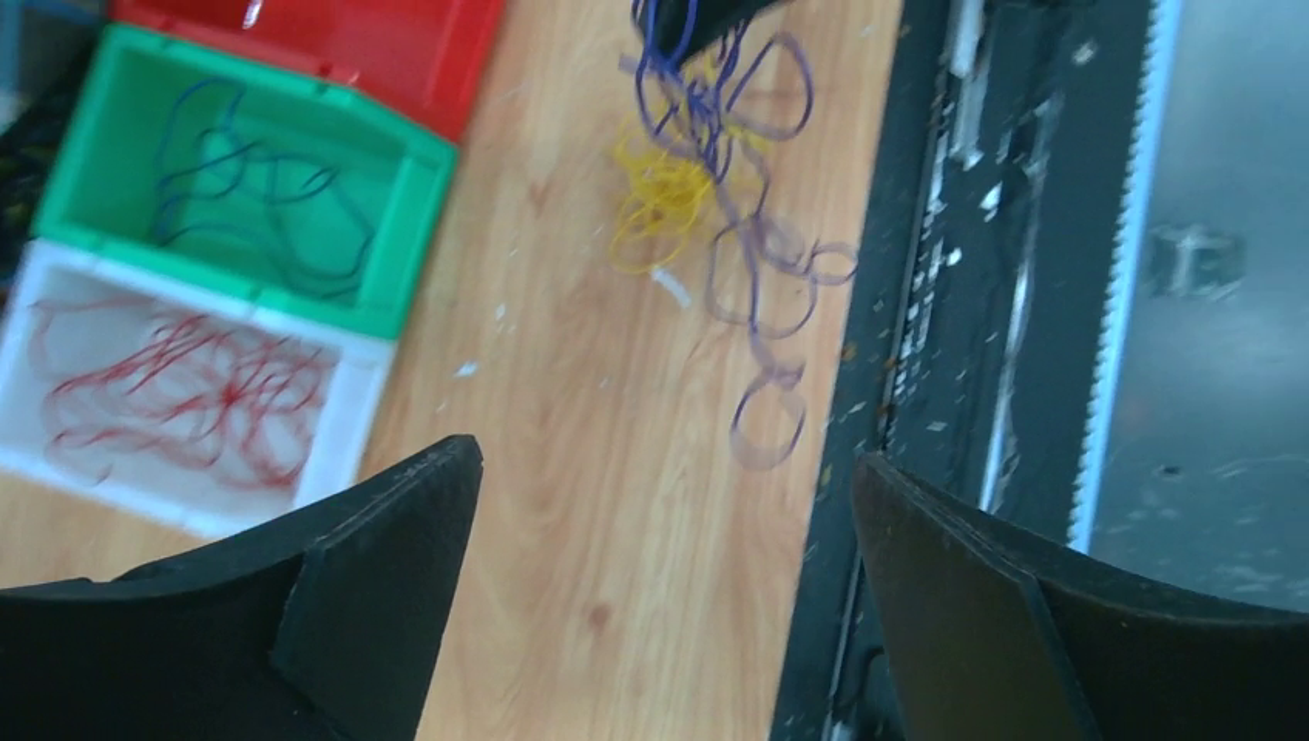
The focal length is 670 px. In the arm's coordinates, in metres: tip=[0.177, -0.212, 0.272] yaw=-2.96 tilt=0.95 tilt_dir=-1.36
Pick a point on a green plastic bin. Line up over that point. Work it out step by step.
Green plastic bin: at (243, 181)
Spot straight below the gripper: (685, 441)
Offset right in the picture ~ -0.284 m
Offset up in the picture ~ 0.159 m
Picture right, in the arm's axes = (cos(yaw), sin(yaw)) = (cos(-2.96), sin(-2.96)) = (-0.984, -0.181)
Picture up, in the arm's axes = (-sin(yaw), cos(yaw)) = (0.181, -0.984)
Move = offset right * picture right + offset up * picture up = -0.284 * (-0.984, -0.181) + 0.159 * (0.181, -0.984) = (0.308, -0.105) m
Goal = tip + move = (0.177, -0.212) + (0.308, -0.105) = (0.485, -0.317) m
Length of the move = sqrt(0.308**2 + (-0.105)**2) = 0.325 m
Lined up before moving (within 0.02 m)? 0.325 >= 0.02, so no
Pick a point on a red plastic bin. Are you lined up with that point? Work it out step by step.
Red plastic bin: at (397, 47)
Spot straight below the gripper: (685, 441)
Offset right in the picture ~ -0.188 m
Offset up in the picture ~ 0.248 m
Picture right, in the arm's axes = (cos(yaw), sin(yaw)) = (cos(-2.96), sin(-2.96)) = (-0.984, -0.181)
Picture up, in the arm's axes = (-sin(yaw), cos(yaw)) = (0.181, -0.984)
Move = offset right * picture right + offset up * picture up = -0.188 * (-0.984, -0.181) + 0.248 * (0.181, -0.984) = (0.230, -0.210) m
Goal = tip + move = (0.177, -0.212) + (0.230, -0.210) = (0.407, -0.422) m
Length of the move = sqrt(0.230**2 + (-0.210)**2) = 0.311 m
Lined up (within 0.02 m)? 0.311 >= 0.02, so no
